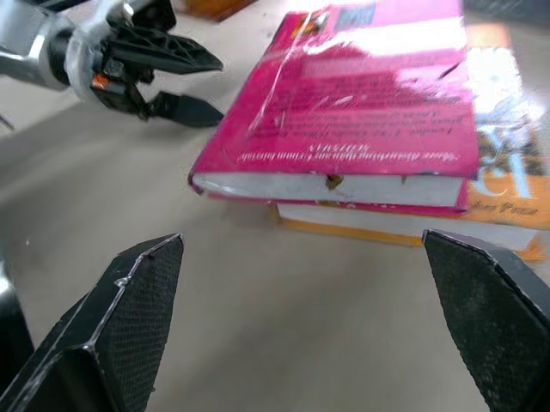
is the camera less than 10in away from the yellow book at <507, 202>
(A) No
(B) Yes
(B) Yes
is the camera less than 10in away from the spot at pixel <269, 185>
(A) Yes
(B) No
(A) Yes
is the camera less than 10in away from the spot at pixel <500, 174>
(A) Yes
(B) No
(A) Yes
is the camera less than 10in away from the spot at pixel <313, 184>
(A) Yes
(B) No
(A) Yes
is the camera less than 20in away from the spot at pixel <525, 238>
(A) No
(B) Yes
(B) Yes
is the camera less than 4.2in away from the spot at pixel <315, 64>
(A) No
(B) Yes
(A) No
Is the spot at pixel <400, 184> out past 5.1in from the camera?
(A) Yes
(B) No
(A) Yes
